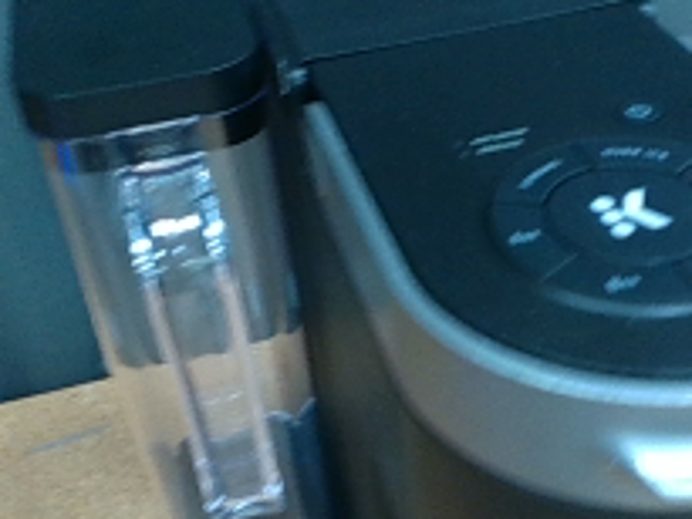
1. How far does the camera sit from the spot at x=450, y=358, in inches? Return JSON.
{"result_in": 8.3}
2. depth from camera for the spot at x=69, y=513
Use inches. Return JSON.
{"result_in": 22.5}
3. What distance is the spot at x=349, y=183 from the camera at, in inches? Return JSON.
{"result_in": 10.2}
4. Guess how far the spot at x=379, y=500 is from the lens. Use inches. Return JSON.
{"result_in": 13.2}
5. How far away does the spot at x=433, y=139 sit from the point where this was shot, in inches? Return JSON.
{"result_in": 10.7}
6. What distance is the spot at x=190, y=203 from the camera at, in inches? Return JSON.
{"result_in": 12.4}
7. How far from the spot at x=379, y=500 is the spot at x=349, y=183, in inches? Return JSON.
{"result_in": 4.9}
